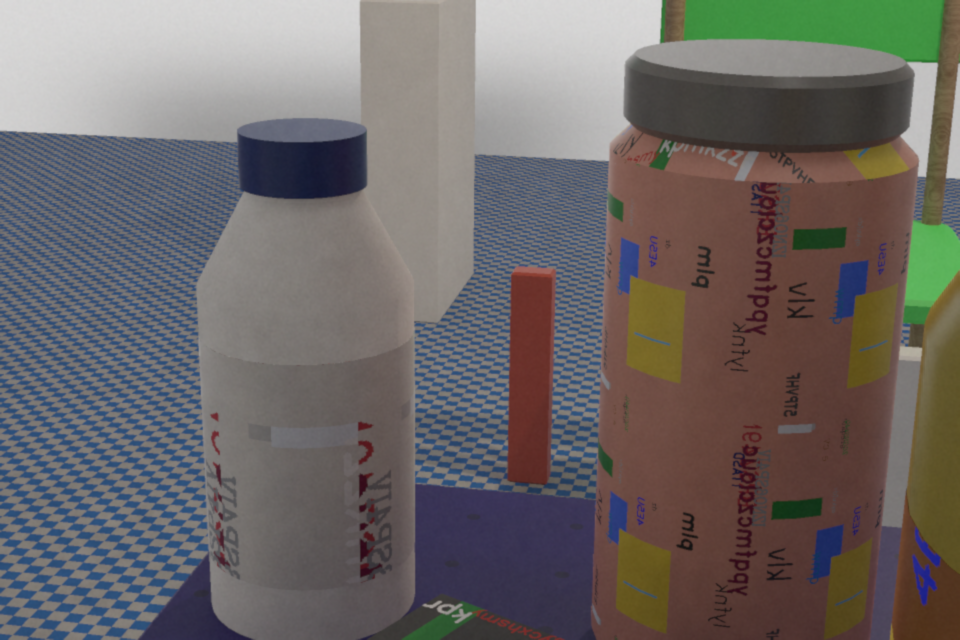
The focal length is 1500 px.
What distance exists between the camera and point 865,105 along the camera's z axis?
29.4 centimetres

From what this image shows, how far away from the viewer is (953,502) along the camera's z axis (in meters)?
0.15

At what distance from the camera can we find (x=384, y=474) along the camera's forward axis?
355mm

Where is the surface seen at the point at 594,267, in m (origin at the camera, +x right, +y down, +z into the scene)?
(0.275, -0.126, 3.596)

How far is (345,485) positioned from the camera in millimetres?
349

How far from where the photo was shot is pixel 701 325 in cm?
30.5

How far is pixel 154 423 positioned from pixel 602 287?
121.0 centimetres

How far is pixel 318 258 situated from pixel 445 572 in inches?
4.09

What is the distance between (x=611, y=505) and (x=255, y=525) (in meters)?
0.08

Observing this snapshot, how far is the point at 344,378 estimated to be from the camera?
0.34 m

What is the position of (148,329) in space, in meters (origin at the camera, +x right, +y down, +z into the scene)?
(-0.689, 0.020, 3.108)

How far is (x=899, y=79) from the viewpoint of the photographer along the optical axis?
30.0 centimetres

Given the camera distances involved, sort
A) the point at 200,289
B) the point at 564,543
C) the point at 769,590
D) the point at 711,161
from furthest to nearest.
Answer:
the point at 564,543, the point at 200,289, the point at 769,590, the point at 711,161

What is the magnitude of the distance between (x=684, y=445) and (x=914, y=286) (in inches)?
63.33

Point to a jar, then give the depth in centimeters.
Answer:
[750, 339], 30.3 centimeters

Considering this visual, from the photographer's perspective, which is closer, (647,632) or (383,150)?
(647,632)

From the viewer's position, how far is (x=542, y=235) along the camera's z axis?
12.729 feet

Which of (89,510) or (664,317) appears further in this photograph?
(89,510)
